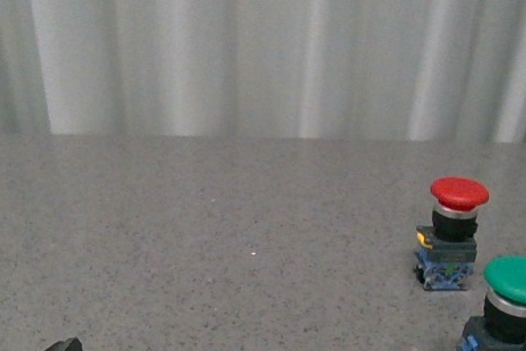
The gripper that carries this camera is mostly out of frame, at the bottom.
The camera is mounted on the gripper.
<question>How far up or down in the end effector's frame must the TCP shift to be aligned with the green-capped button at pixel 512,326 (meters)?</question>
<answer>Move 0.105 meters down.</answer>
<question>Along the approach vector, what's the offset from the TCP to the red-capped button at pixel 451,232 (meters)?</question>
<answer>Something like 0.236 meters.</answer>
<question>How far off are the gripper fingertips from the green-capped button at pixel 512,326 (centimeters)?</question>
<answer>Approximately 20.9 centimeters.</answer>
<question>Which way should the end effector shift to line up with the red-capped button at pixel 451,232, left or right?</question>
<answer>I'm going with right.</answer>
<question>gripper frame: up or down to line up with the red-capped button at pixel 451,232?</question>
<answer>Shift down.</answer>
